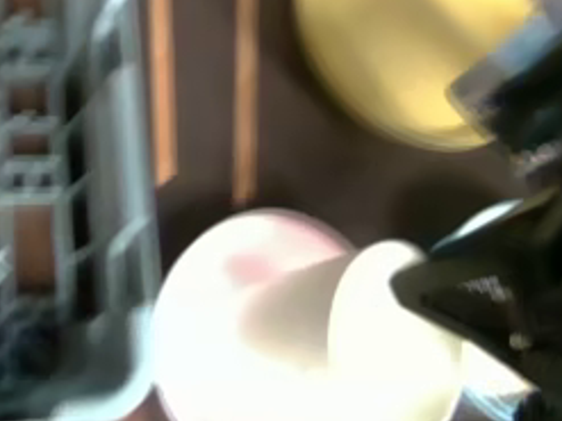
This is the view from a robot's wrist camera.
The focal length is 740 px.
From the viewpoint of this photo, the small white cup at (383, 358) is 11.5 in away.
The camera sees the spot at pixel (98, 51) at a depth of 12.0 in.
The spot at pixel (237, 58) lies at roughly 16.9 in from the camera.
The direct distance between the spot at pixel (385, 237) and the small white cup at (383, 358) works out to 6.6 in.
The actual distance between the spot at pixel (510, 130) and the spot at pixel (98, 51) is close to 6.6 in.
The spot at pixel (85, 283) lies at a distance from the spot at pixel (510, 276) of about 6.8 in.
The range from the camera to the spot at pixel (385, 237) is 17.8 in.
